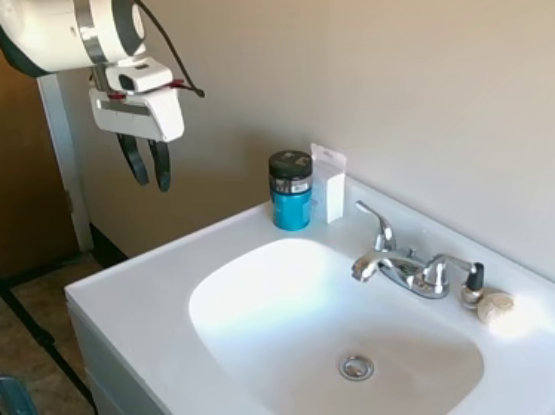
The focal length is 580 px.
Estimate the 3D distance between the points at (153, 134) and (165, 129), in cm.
3.4
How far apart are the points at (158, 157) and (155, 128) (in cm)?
6.7
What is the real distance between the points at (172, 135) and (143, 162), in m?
0.143
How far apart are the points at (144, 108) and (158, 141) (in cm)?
5.9
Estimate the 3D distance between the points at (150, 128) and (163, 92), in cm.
6.1
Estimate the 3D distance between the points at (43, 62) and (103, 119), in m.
0.213
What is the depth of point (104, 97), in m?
0.933
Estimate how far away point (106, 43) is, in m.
0.756
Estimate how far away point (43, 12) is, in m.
0.735
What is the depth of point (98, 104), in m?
0.956
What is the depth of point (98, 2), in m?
0.744
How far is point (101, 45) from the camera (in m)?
0.756
